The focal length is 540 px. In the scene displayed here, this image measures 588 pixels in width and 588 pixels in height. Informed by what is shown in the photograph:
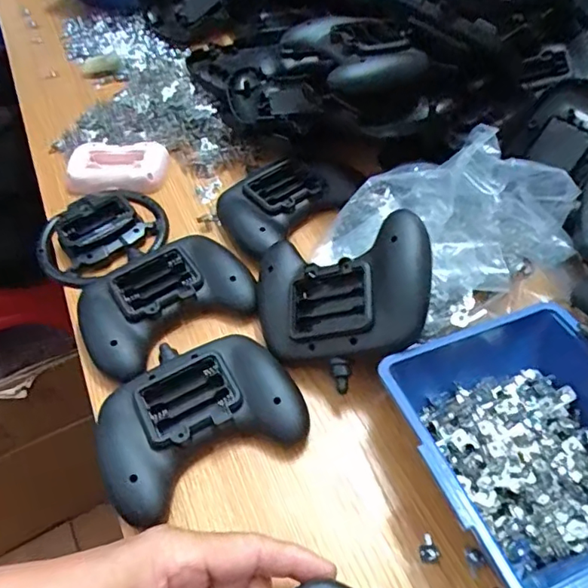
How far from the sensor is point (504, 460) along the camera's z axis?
295 millimetres

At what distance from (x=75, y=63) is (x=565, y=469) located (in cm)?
60.5

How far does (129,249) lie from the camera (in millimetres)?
425

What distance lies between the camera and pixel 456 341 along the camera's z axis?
1.043 ft

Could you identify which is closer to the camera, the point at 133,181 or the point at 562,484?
the point at 562,484

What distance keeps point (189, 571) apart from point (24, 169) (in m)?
0.531

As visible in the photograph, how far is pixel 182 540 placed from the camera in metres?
0.239

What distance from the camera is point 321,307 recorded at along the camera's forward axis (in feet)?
1.137

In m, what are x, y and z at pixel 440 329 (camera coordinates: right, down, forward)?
(0.091, 0.022, 0.335)

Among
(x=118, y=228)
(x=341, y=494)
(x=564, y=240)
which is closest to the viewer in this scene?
(x=341, y=494)

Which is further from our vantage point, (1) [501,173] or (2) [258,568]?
(1) [501,173]

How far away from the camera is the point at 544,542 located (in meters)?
0.266

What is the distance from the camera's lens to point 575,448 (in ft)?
0.967

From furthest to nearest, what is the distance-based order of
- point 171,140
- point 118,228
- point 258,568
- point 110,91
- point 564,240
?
point 110,91 → point 171,140 → point 118,228 → point 564,240 → point 258,568

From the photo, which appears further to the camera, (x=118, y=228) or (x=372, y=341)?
(x=118, y=228)

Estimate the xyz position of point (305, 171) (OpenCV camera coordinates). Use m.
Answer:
(0.010, -0.102, 0.446)

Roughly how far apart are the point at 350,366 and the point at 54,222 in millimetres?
278

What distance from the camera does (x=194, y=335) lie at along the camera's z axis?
15.09 inches

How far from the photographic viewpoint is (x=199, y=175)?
0.480 metres

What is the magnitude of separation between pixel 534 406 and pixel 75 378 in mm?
596

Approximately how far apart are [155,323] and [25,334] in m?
0.930

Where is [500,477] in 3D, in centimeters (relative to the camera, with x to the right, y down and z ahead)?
(11.1, 9.9, 28.9)

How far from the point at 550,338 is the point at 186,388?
0.230 m
